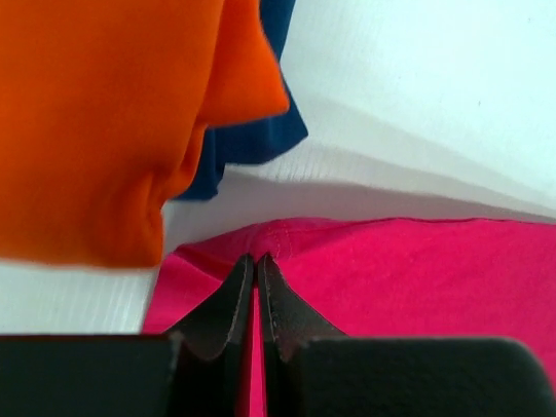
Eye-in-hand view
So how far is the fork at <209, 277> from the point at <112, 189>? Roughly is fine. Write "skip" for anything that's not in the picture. skip
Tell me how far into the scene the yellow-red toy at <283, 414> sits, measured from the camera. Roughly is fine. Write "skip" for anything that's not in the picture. skip
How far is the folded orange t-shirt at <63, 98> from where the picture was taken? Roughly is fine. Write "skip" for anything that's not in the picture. about 8 cm
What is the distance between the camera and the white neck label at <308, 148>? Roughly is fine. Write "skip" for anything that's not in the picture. skip
